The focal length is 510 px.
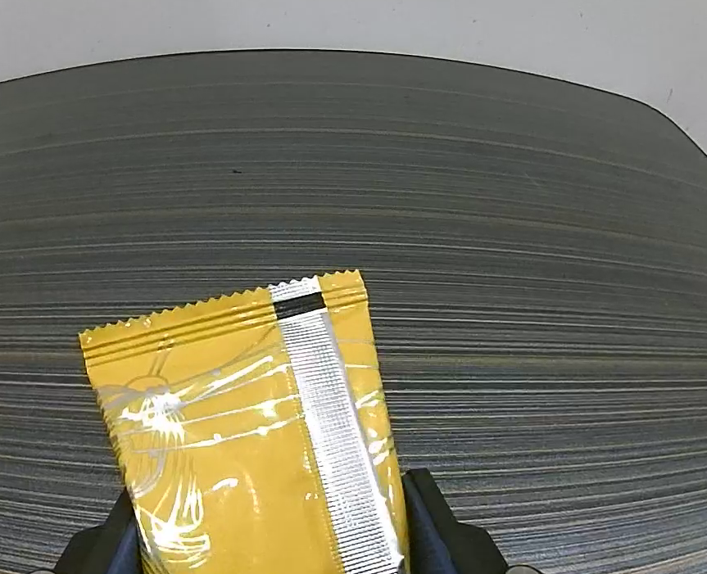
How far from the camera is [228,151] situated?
239 millimetres

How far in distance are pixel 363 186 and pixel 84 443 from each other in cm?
15.7

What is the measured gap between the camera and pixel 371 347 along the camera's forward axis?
112mm

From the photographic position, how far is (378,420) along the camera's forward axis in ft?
0.343

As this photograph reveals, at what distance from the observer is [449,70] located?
1.171ft

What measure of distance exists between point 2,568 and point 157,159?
0.197 m

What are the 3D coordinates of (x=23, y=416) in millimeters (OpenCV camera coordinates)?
(-99, 37, 125)

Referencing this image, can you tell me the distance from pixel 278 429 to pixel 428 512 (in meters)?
0.035

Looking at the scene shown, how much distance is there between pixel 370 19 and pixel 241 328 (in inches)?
13.29

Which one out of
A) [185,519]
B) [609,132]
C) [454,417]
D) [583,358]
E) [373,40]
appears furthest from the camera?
[373,40]

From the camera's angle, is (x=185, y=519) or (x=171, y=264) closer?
(x=185, y=519)

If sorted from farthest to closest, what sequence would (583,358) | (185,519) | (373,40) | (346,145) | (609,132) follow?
(373,40) → (609,132) → (346,145) → (583,358) → (185,519)

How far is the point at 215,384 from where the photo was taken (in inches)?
3.91

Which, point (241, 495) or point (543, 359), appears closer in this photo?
point (241, 495)

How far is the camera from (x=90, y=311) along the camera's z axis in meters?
0.157

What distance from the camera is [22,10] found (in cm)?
30.2

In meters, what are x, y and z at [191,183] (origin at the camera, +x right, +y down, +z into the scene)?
(-0.072, -0.048, 0.217)

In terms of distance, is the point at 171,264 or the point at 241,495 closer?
the point at 241,495

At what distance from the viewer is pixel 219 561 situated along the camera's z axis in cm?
8.4

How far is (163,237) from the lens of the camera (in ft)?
0.619

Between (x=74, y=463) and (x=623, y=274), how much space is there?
22.3 cm

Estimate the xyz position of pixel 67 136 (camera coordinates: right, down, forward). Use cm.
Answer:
(-16.1, -9.4, 25.1)

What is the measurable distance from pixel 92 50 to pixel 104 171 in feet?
0.667
